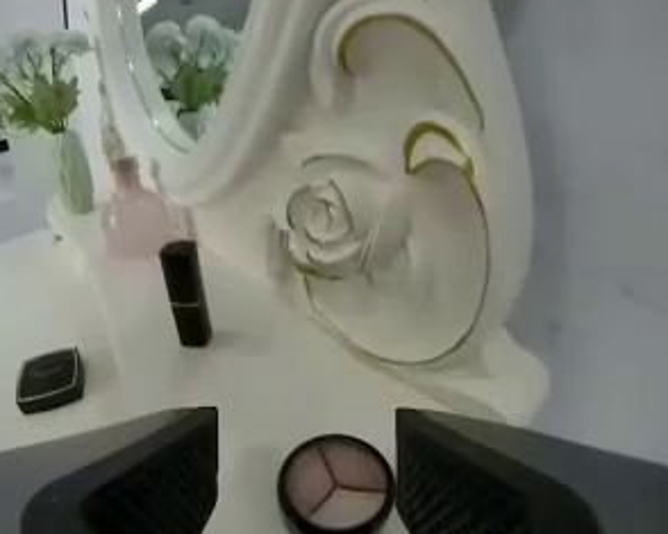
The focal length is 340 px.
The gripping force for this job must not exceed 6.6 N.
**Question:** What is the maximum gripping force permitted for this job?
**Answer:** 6.6 N

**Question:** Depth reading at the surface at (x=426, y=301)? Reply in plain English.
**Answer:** The distance from the camera to the surface at (x=426, y=301) comes out to 17.3 centimeters.

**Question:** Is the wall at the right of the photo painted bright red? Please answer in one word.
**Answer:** No

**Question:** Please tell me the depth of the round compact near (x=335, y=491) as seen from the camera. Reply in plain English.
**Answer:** The round compact near (x=335, y=491) is at a depth of 13.5 centimeters.

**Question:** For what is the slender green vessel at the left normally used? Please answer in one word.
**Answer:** Flowers

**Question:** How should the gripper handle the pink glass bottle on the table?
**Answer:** Gently, keeping it upright

